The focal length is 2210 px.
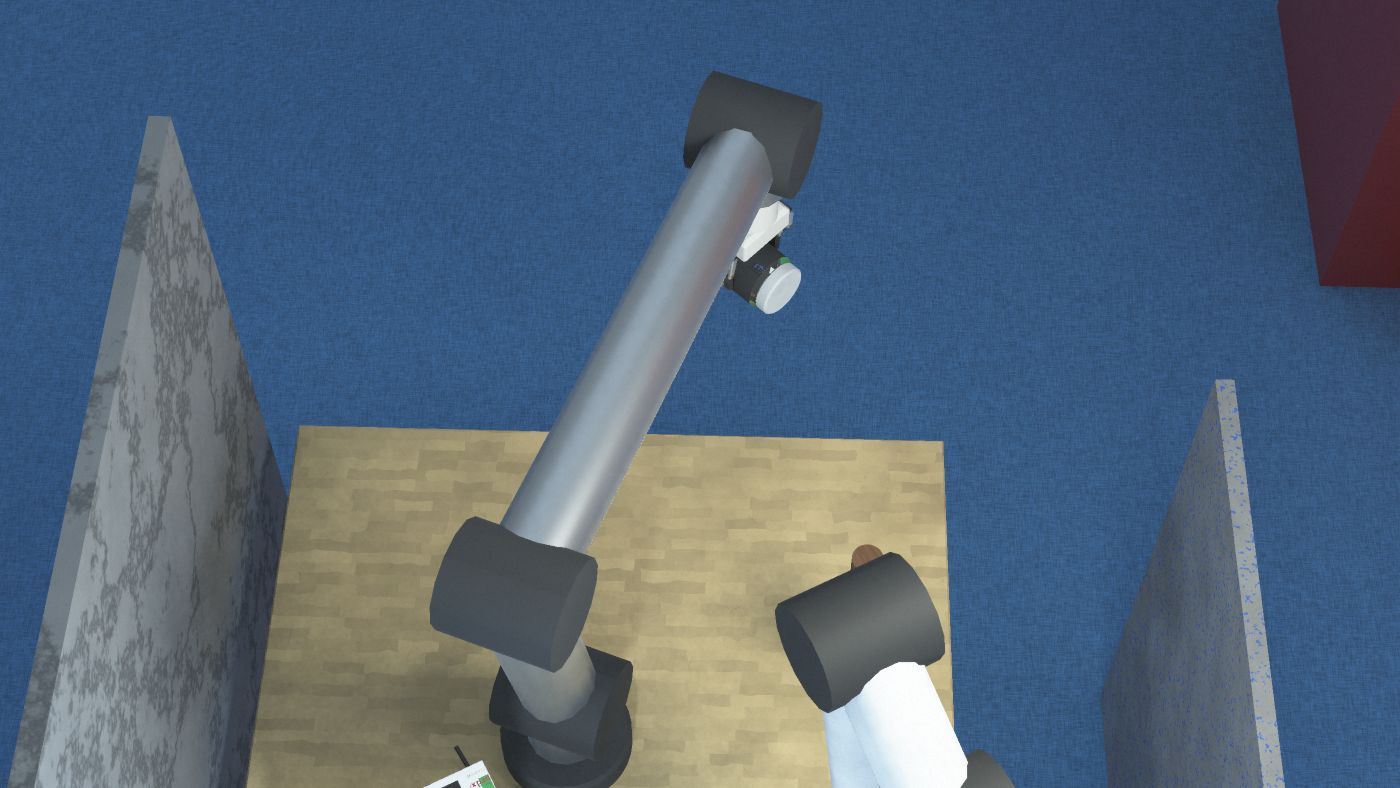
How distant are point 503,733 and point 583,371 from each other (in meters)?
0.44

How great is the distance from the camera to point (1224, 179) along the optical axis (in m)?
3.44

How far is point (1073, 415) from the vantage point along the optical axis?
320.0 centimetres

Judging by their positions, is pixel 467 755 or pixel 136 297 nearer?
pixel 136 297

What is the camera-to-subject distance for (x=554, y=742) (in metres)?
2.09

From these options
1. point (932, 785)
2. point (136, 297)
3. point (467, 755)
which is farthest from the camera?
point (467, 755)

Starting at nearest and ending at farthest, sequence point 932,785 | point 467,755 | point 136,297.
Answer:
point 932,785
point 136,297
point 467,755

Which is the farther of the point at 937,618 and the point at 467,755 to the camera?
the point at 467,755

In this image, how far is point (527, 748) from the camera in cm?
217.4

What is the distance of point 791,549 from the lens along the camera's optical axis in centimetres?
233.6

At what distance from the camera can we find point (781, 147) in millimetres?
2091

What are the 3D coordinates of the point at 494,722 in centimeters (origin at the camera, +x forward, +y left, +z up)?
(211.2, 19.7, -31.4)

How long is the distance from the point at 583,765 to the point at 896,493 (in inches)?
18.28

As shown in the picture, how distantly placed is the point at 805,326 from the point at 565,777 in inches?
49.43

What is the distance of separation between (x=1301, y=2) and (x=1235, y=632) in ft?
5.21

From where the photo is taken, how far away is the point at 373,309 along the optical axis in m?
3.30

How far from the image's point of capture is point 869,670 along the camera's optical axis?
1.74 metres

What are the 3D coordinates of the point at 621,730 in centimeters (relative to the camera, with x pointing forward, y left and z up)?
(218.5, 7.8, -33.3)

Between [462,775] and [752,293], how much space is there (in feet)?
2.14

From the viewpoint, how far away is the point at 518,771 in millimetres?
2164

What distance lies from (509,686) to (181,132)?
169.1cm

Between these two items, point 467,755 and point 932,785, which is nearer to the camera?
point 932,785

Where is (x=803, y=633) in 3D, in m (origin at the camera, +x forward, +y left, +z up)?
(1.739, -0.081, -0.189)
